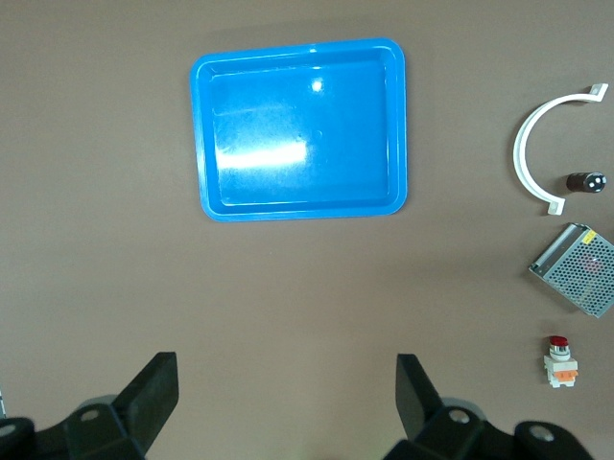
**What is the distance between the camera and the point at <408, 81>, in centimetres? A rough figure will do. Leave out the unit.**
58

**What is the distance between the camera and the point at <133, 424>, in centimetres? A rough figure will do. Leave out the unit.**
11

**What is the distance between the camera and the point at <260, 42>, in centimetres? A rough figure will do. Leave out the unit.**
59

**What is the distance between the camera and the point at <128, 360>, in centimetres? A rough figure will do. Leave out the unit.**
70

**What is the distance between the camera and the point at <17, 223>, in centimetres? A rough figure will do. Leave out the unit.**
68

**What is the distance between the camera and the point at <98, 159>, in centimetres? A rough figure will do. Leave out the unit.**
65

